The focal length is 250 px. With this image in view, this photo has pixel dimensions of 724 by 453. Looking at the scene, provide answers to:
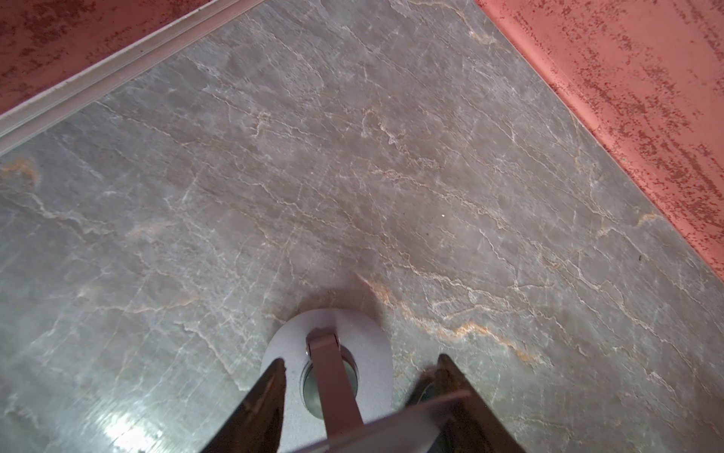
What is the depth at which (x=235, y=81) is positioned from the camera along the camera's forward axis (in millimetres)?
201

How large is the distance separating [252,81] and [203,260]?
135 mm

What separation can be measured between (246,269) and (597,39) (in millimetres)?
404

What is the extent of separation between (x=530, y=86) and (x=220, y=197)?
0.338m

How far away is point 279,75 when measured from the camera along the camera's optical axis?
8.32 inches

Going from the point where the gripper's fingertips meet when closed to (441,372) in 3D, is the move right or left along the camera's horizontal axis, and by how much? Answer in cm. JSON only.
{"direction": "right", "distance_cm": 2.9}

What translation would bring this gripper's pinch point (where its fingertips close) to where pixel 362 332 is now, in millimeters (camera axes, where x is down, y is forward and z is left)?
(14, 71, -3)

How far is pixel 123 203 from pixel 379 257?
0.583 feet

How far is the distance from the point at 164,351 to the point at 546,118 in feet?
1.311

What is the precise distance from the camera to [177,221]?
0.172 metres

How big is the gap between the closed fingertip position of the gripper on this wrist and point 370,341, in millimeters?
75

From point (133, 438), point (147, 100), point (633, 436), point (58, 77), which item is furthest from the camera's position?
point (633, 436)

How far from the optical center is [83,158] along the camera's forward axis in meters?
0.165

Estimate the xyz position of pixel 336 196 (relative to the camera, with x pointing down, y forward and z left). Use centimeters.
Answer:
(-2.1, 20.4, 1.9)

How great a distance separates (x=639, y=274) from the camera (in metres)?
0.275

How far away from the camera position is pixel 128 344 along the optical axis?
15.3 cm

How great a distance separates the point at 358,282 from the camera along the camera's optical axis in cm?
19.6

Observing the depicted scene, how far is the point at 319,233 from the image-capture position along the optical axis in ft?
0.640

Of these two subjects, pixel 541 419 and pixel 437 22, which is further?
pixel 437 22

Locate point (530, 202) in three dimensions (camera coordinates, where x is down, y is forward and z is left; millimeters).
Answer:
(-21, 255, -172)

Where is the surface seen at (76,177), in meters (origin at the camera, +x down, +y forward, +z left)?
(-0.028, 0.162, 0.180)

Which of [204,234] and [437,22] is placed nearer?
[204,234]

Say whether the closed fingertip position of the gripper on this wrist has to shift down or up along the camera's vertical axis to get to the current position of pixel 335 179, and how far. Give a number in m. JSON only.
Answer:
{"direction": "up", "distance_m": 0.085}

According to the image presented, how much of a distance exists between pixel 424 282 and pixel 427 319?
0.090 ft

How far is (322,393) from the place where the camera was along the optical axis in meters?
0.114

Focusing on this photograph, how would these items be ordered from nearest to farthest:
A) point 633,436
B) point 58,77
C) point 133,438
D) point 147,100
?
point 133,438 → point 147,100 → point 58,77 → point 633,436
